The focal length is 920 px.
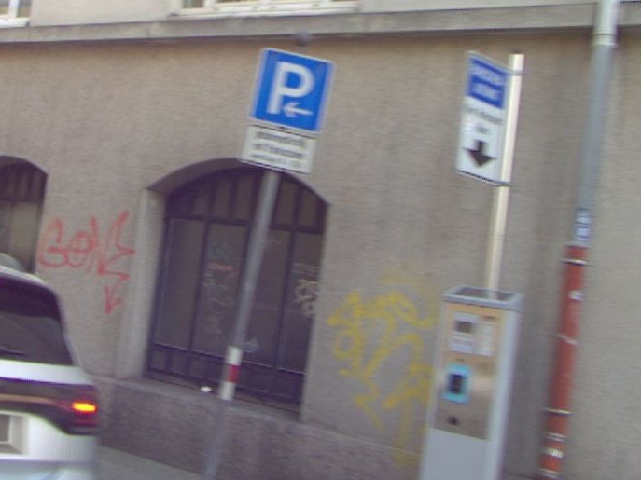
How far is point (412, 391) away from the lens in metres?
6.71

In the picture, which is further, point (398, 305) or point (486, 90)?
point (398, 305)

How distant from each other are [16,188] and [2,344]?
19.0 feet

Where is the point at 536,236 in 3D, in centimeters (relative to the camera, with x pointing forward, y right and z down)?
(652, 139, -2)

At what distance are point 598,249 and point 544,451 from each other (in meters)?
1.30

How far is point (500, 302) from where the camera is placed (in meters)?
6.31

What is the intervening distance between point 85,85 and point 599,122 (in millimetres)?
4361

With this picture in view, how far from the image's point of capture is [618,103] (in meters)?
6.45

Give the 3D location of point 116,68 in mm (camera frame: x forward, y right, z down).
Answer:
(8096, -1834, -1490)

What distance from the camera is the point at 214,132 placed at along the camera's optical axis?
301 inches

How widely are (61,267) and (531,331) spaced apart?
4057mm

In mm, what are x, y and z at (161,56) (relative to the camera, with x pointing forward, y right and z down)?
(7933, -1383, -1549)

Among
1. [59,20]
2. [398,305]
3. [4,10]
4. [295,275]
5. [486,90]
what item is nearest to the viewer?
[486,90]

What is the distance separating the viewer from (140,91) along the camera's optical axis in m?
7.97

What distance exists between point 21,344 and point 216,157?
4115 millimetres

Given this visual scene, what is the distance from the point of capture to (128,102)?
801 centimetres

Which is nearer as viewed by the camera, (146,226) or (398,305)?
(398,305)

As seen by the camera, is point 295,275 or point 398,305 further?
point 295,275

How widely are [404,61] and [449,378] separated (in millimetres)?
2341

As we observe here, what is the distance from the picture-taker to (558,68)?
6.61 m

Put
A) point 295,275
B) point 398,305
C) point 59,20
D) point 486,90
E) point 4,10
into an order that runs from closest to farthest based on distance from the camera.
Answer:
point 486,90, point 398,305, point 295,275, point 59,20, point 4,10

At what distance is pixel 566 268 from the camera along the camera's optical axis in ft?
20.8

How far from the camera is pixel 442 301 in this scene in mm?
6746
